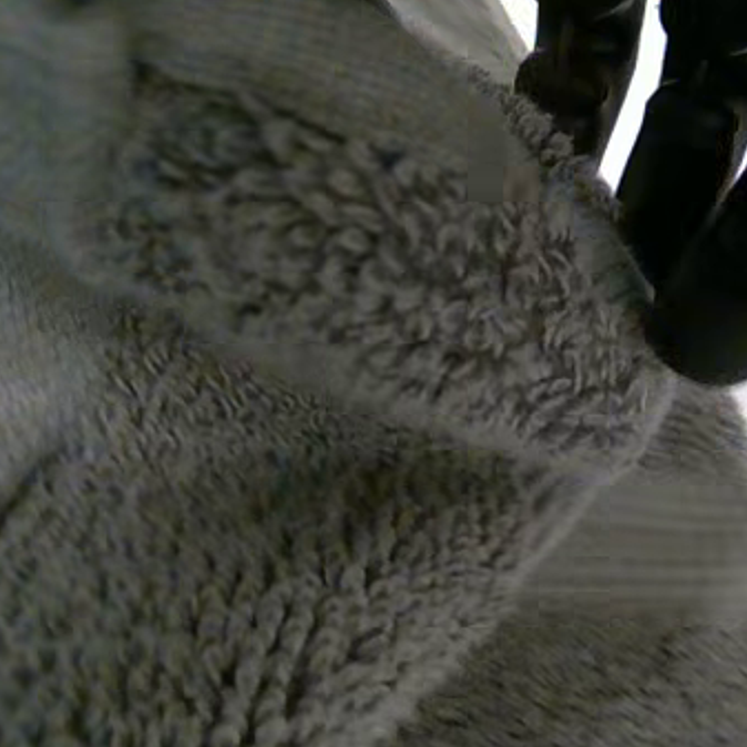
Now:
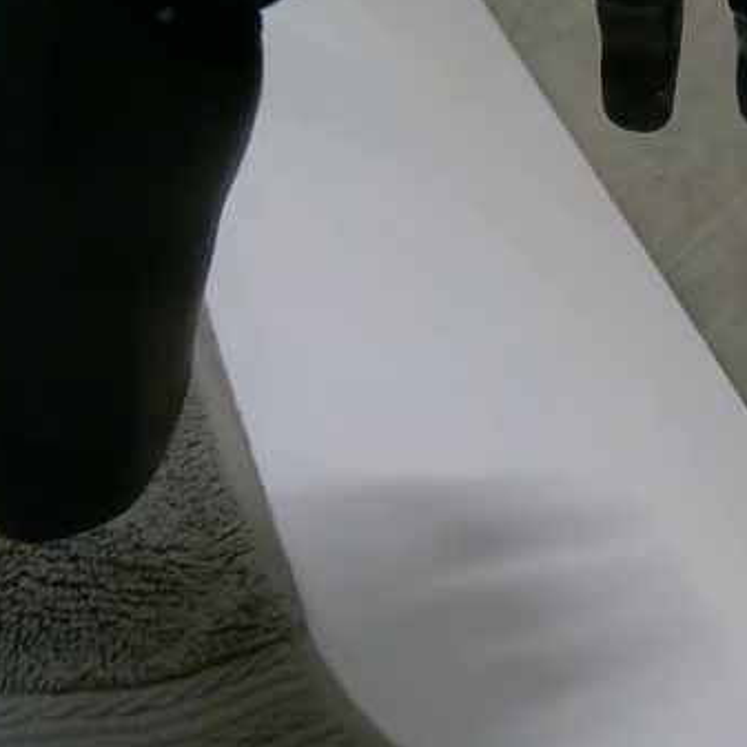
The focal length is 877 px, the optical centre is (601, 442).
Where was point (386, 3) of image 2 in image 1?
out of view
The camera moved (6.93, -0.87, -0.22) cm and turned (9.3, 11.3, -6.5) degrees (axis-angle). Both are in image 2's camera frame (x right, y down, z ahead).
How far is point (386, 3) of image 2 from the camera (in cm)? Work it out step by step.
In image 1: out of view, so can't triangulate
Depth ≈ 53.8 cm
